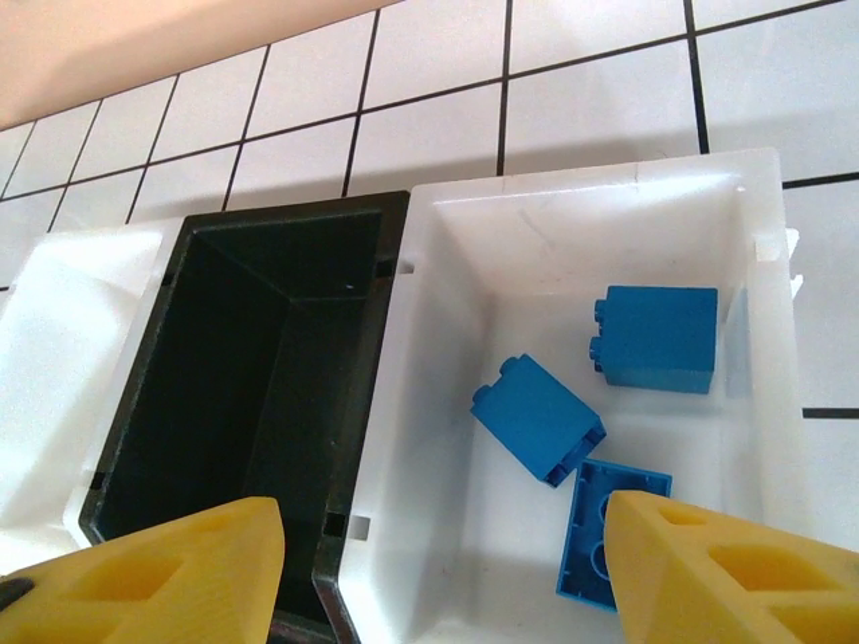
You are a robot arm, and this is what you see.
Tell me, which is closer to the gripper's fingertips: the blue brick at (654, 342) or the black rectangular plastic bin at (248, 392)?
blue brick
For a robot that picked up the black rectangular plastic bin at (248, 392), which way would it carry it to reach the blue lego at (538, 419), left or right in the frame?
right
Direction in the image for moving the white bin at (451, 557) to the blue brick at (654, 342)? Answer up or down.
up
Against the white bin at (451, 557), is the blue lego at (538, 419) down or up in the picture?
up
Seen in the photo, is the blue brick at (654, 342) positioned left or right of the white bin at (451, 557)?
right
